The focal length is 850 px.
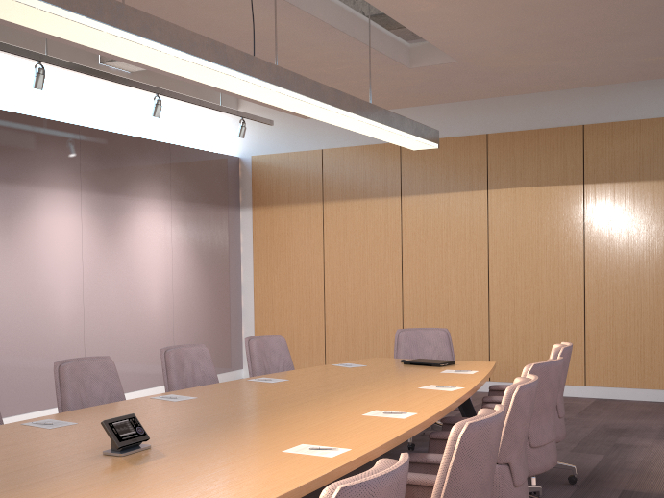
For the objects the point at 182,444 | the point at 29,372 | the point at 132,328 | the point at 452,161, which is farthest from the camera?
the point at 452,161

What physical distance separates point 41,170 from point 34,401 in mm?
2290

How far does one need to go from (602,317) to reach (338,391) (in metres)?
5.38

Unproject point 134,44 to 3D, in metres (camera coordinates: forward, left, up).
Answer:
(3.45, 0.80, 0.82)

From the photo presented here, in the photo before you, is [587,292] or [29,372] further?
[587,292]

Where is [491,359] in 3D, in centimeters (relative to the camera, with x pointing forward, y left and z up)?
(1010, -188, -130)

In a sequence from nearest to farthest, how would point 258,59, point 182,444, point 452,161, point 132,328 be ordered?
point 182,444 → point 258,59 → point 132,328 → point 452,161

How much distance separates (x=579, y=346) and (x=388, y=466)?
7824mm

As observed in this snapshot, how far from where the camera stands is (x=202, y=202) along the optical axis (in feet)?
35.7

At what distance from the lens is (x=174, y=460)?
127 inches

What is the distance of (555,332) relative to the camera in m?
9.77

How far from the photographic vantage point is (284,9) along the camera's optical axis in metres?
5.35

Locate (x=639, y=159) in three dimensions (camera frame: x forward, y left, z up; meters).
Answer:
(9.42, -3.31, 0.96)

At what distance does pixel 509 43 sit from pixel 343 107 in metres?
1.82

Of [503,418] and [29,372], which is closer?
[503,418]

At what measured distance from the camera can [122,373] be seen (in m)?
9.39

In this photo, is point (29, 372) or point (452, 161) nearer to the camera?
point (29, 372)

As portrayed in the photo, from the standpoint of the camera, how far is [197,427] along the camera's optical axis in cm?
393

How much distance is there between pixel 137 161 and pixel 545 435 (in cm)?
637

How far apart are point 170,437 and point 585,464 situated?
3.79m

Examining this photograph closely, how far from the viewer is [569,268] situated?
972 centimetres

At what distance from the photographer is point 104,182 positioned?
30.3 feet

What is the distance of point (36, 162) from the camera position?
835 cm
